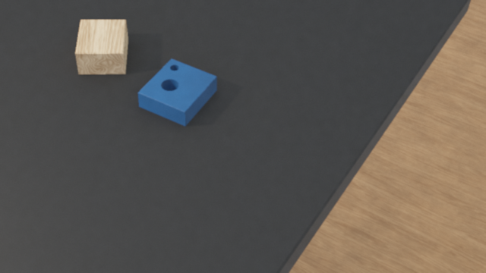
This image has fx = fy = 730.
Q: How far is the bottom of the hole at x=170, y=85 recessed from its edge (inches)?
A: 0.6
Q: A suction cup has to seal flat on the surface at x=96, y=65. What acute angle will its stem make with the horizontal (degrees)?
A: 0
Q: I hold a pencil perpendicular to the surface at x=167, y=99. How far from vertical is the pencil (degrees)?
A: 1
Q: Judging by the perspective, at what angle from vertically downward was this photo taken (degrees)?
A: 44
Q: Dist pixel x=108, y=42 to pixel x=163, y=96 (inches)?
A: 3.7
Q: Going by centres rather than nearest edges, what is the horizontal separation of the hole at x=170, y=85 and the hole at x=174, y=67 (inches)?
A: 1.1
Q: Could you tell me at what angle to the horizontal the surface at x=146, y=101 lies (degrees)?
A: 90
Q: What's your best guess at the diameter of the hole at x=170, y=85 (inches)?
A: 0.7
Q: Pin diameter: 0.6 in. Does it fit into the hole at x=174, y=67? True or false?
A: false
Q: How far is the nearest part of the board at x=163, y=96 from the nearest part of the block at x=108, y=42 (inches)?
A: 1.6
